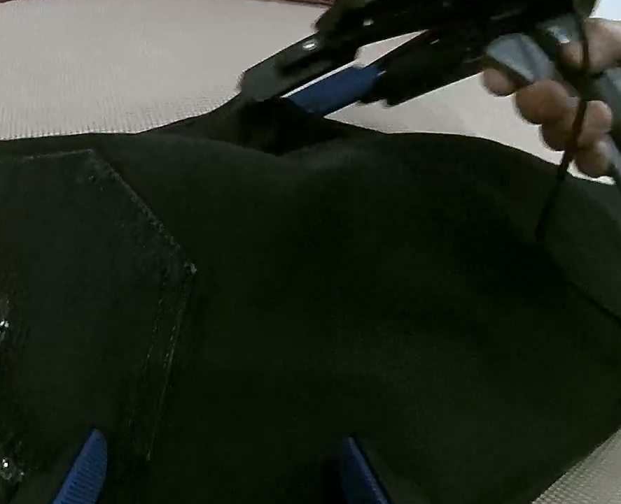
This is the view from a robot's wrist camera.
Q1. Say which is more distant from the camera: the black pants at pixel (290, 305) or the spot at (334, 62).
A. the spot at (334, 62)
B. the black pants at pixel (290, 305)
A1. A.

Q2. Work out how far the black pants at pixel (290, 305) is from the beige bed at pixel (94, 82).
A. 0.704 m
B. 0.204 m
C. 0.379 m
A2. B.

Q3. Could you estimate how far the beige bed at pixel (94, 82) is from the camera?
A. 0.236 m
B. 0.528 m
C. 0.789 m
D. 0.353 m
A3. A.

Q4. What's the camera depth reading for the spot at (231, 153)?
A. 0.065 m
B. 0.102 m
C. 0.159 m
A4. C.

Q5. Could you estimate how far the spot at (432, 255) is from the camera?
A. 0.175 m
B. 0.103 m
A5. A.

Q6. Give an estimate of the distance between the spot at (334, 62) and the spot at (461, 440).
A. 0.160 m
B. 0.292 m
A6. A.

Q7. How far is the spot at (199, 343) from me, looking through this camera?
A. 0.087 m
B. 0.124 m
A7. B.

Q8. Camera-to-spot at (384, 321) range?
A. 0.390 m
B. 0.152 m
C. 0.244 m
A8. B.

